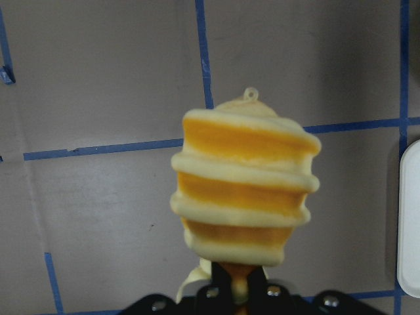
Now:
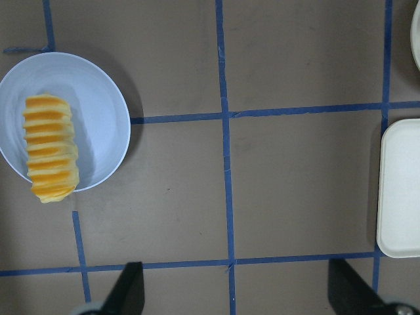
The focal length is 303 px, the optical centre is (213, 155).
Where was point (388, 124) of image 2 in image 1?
[408, 143]
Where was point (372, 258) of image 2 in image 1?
[392, 298]
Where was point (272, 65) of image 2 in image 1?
[266, 79]
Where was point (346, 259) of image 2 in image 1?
[362, 298]
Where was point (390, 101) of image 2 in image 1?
[409, 116]
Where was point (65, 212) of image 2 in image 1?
[36, 253]
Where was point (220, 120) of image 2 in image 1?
hidden
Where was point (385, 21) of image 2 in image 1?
[401, 21]
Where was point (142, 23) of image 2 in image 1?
[111, 36]
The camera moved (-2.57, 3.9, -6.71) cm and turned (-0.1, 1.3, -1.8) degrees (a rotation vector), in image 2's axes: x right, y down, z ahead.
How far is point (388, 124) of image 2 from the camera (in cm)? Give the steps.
Same point in image 1: (408, 143)
Lens distortion: small
Corrected for the turn = (408, 143) rotated by (0.1, -1.3, 1.8) degrees = (399, 149)
Parallax in y = 149 - 124 = 25 px
Pixels from centre = 149 - 155 = -6 px
Depth = (focal length * move down - pixels from centre * move ahead) / parallax = (303 * 3.9 - (-6) * (-6.71)) / 25 = (1181.7 - 40.26) / 25 = 1141.44 / 25 = 45.7 cm
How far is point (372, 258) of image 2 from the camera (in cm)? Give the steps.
Same point in image 1: (392, 298)
Lens distortion: small
Corrected for the turn = (392, 298) rotated by (0.1, -1.3, 1.8) degrees = (378, 301)
Parallax in y = 301 - 258 = 43 px
Pixels from centre = 301 - 155 = 146 px
Depth = (focal length * move down - pixels from centre * move ahead) / parallax = (303 * 3.9 - 146 * (-6.71)) / 43 = (1181.7 - (-979.66)) / 43 = 2161.36 / 43 = 50.3 cm
